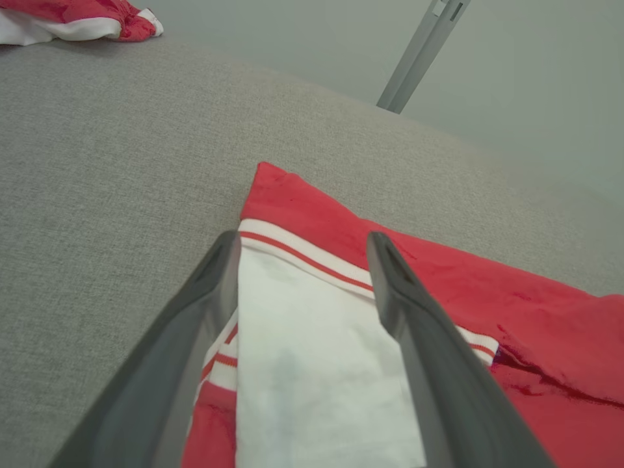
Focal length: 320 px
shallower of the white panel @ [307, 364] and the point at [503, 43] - the white panel @ [307, 364]
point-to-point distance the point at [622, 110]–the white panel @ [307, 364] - 1012 mm
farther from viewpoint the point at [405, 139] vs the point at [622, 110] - the point at [622, 110]
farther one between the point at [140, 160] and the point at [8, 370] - the point at [140, 160]
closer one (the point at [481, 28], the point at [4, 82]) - the point at [4, 82]
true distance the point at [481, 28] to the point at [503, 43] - 63 mm
